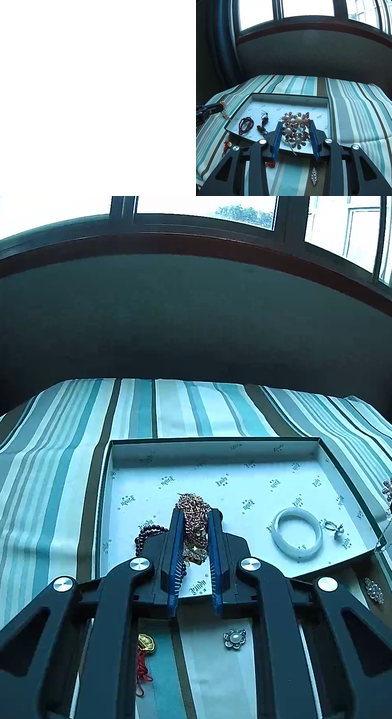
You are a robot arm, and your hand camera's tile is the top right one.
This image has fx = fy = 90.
- Can you tell how much farther the camera is from the spot at (246, 51) than from the spot at (282, 39) (millimeters)?
- Roughly 130 millimetres.
- Is it the spot at (272, 61) or the spot at (290, 42) that's closer to the camera?
- It looks like the spot at (290, 42) is nearer.
- What distance is the spot at (285, 48) from the camera at (millimeters)?
- The depth is 720 millimetres.
- In the actual world, the spot at (272, 61) is how far from the spot at (258, 76) (millimeters)?
- 238 millimetres or so.
- Can you tell how far the spot at (258, 76) is from the camera (millimeters)?
- 683 millimetres or so.
- how far is it the spot at (360, 83) to the spot at (246, 51)
Use millimeters.
- Just about 1083 millimetres.
